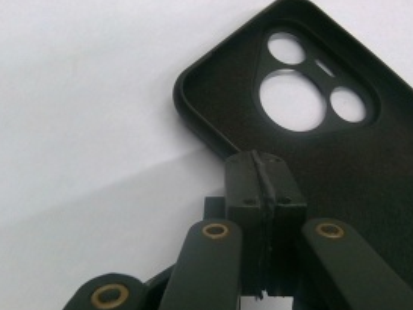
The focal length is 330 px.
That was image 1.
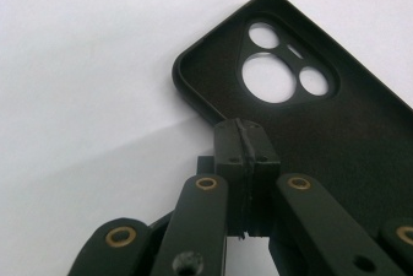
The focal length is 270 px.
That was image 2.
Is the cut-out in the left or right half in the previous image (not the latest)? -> right
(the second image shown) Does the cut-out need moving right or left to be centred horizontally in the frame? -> left
